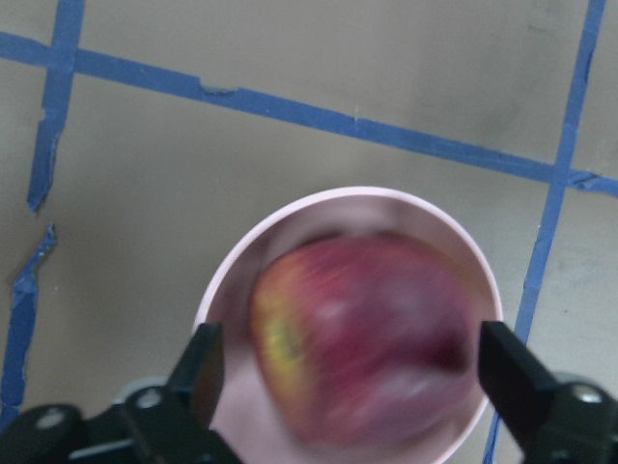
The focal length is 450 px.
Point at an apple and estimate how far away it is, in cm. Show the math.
Position in the image: (361, 321)
Edges: (357, 237), (369, 444)
Span in pixels = √((369 - 357)² + (444 - 237)²) = 207 px
Real span ≈ 7.2 cm
Distance = focal length · real span / span in pixels = 450 · 7.2 / 207 = 15.7 cm
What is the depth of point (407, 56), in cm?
21.2
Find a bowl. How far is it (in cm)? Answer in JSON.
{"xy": [247, 420], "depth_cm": 20.8}
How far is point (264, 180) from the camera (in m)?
0.204
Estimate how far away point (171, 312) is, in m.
0.202
